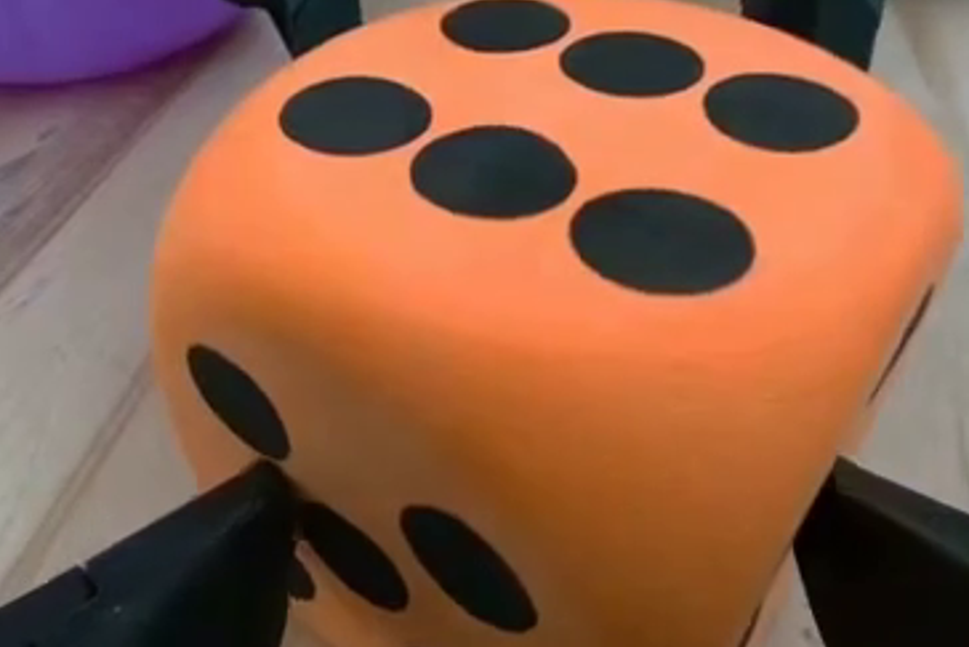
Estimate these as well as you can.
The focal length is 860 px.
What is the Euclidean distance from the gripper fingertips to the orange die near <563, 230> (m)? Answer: ~0.044 m
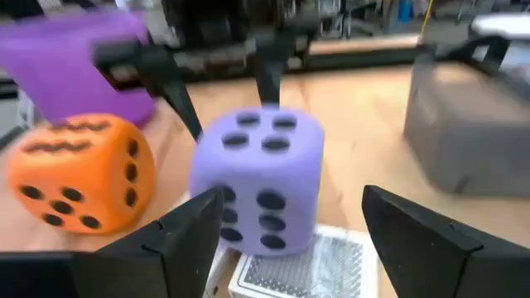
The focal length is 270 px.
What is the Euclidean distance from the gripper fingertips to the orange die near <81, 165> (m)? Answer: ~0.167 m
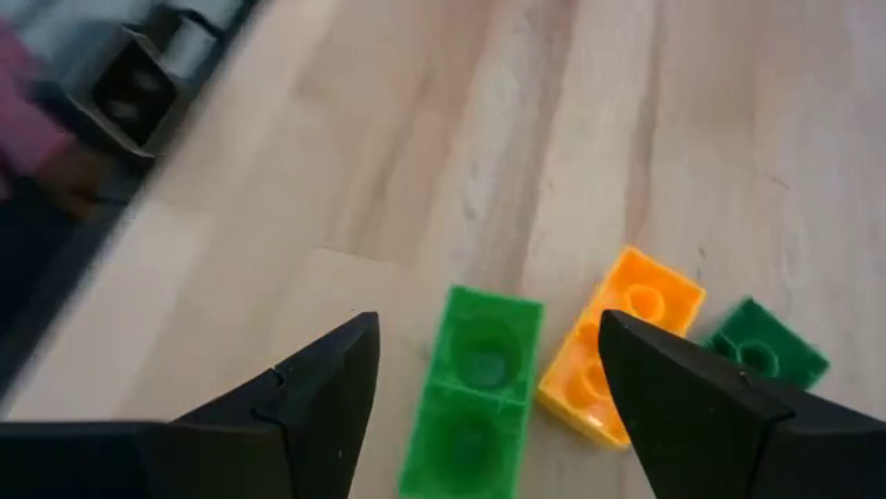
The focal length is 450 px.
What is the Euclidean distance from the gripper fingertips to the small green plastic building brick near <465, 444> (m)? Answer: ~0.042 m
